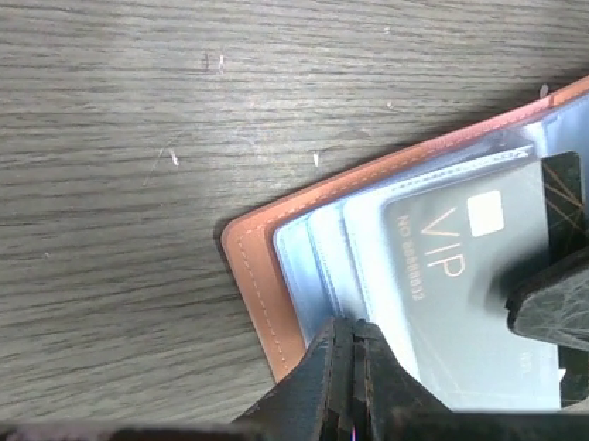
the grey credit card near (472, 236) lateral offset	3.3 cm right
TCP to the grey credit card near (472, 236) along tool axis	2.2 cm
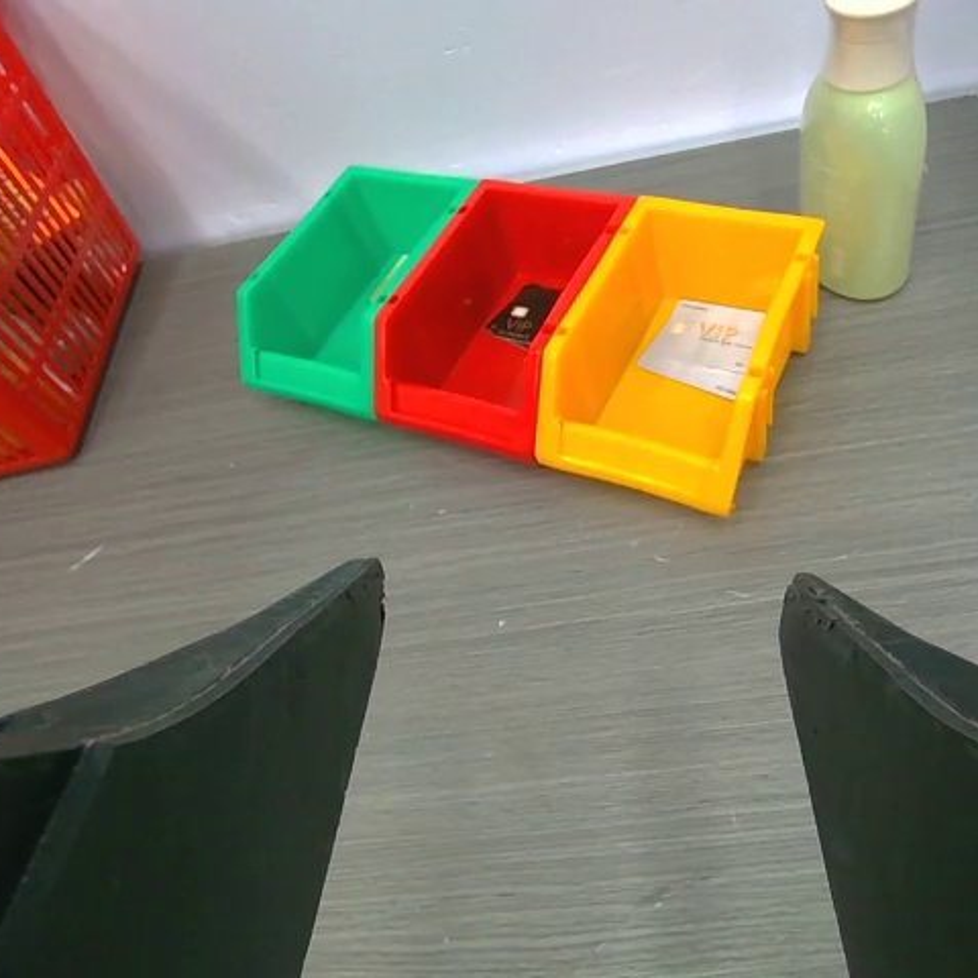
the white card near (703, 345) lateral offset	7.3 cm right
TCP to the white card near (703, 345) along tool axis	31.7 cm
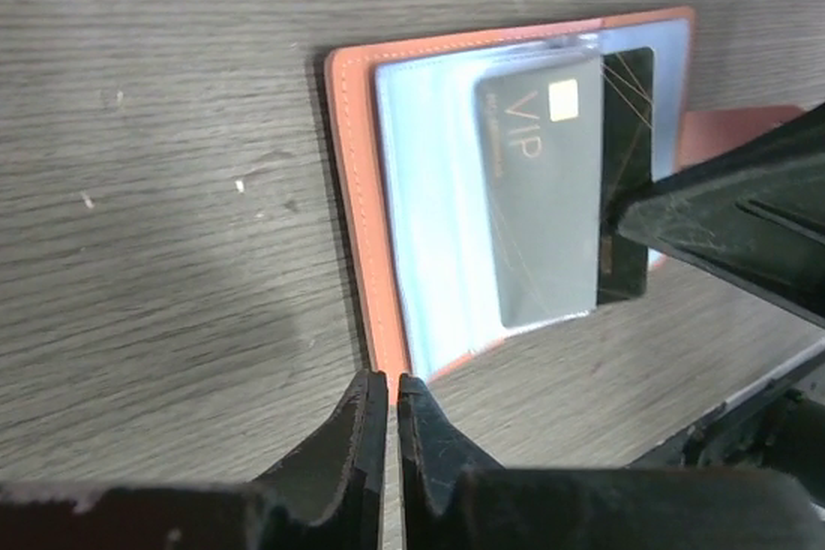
the grey credit card near (540, 116) lateral offset	4.6 cm right
TCP to the grey credit card near (540, 116) along tool axis	7.9 cm
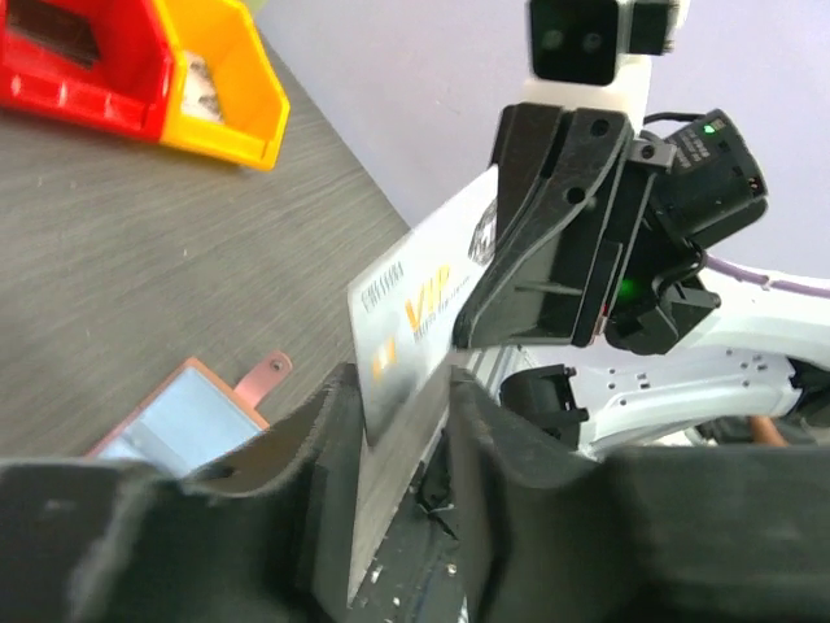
the pale credit card near (407, 299) lateral offset	0.1 cm right
TCP to the pale credit card near (407, 299) along tool axis	1.0 cm
